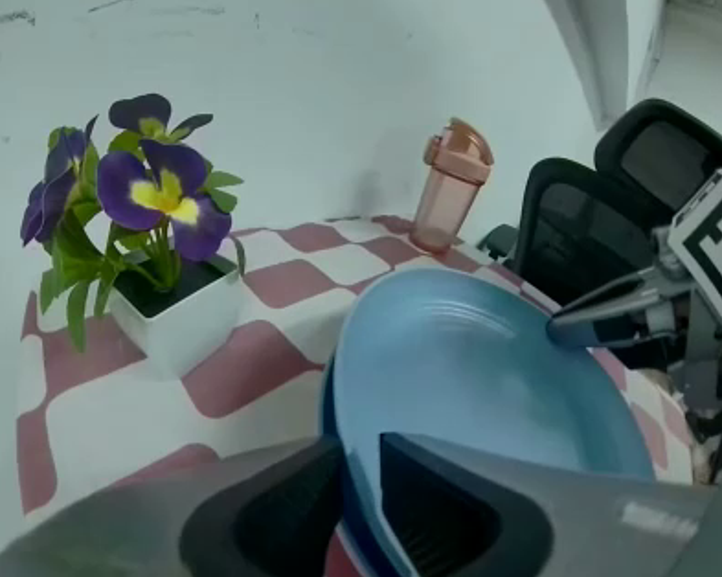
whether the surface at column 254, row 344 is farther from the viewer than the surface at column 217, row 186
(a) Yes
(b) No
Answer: (a)
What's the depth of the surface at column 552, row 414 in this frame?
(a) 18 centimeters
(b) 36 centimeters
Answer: (a)
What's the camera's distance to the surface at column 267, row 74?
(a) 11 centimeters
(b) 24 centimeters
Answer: (b)
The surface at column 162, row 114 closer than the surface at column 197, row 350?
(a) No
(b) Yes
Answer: (b)
